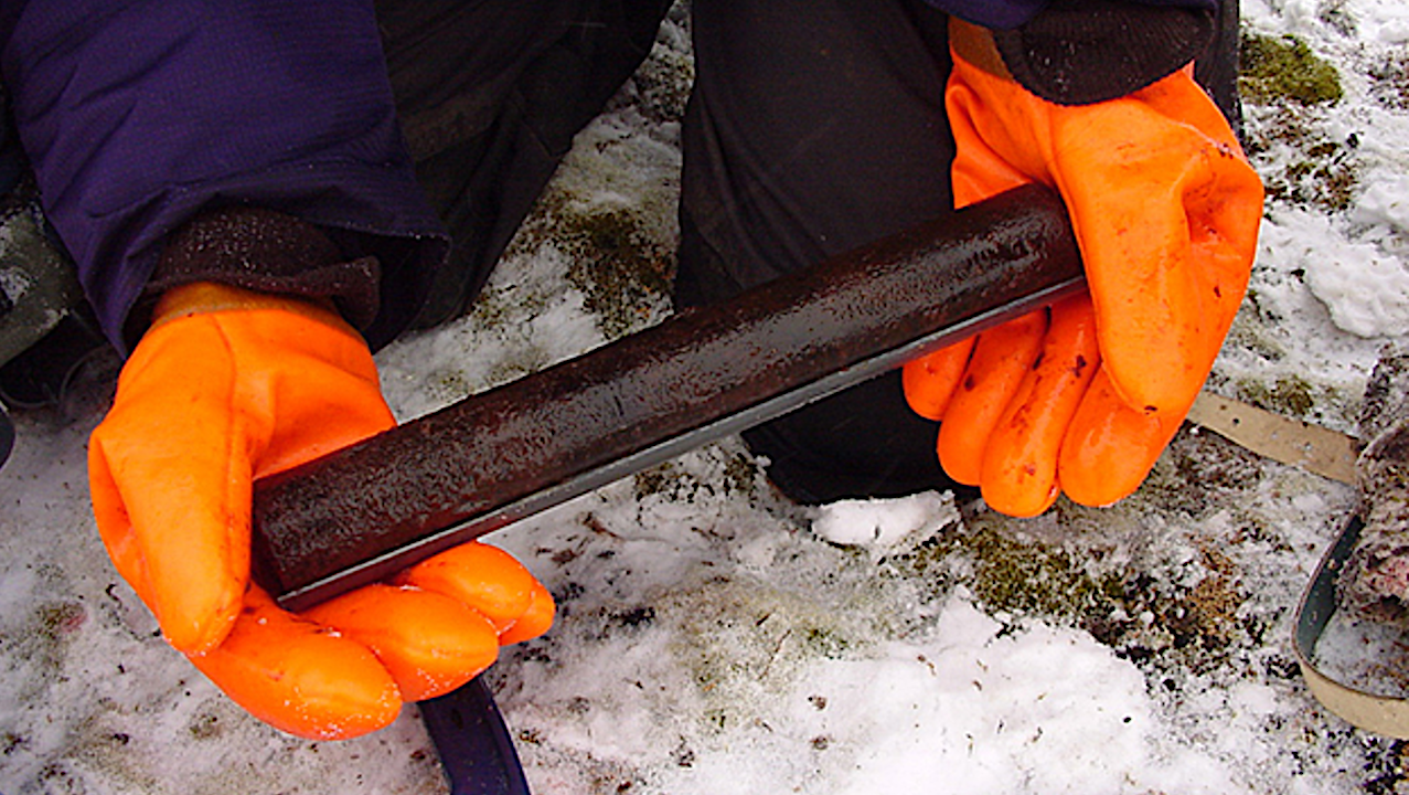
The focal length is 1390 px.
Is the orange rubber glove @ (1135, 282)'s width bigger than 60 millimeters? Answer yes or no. yes
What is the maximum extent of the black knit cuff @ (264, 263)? close to 102 millimeters
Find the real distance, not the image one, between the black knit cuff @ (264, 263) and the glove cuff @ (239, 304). It comes to 22 millimeters.
